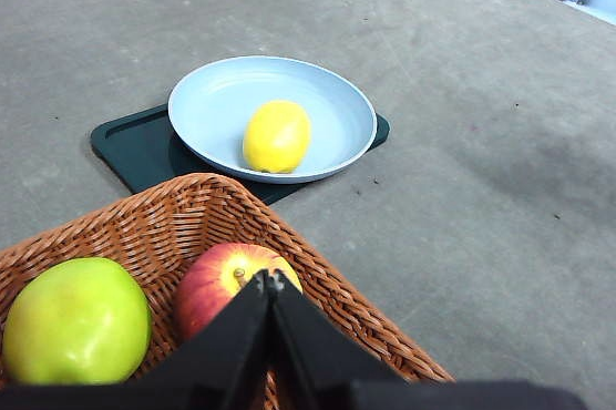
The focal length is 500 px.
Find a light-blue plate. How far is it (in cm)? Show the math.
Position in the image: (213, 101)
Opposite edges: (171, 120), (376, 120)
Size in the image = 376 - 171 = 205 px
Physical size ≈ 20.0 cm
Distance from the camera = focal length · physical size / size in the image = 500 · 20.0 / 205 = 48.8 cm
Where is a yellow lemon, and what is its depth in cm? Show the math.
Position in the image: (277, 134)
Opposite edges: (246, 130), (308, 142)
Size in the image = √((308 - 246)² + (142 - 130)²) = 63 px
Physical size ≈ 5.6 cm
Distance from the camera = focal length · physical size / size in the image = 500 · 5.6 / 63 = 44.4 cm
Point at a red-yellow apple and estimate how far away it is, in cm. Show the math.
Position in the image: (225, 266)
Opposite edges: (175, 303), (282, 257)
Size in the image = √((282 - 175)² + (303 - 257)²) = 116 px
Physical size ≈ 6.6 cm
Distance from the camera = focal length · physical size / size in the image = 500 · 6.6 / 116 = 28.4 cm
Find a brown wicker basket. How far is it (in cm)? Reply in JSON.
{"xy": [154, 231], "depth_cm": 35.0}
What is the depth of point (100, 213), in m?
0.327
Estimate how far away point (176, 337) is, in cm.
32.5
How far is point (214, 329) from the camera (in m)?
0.097
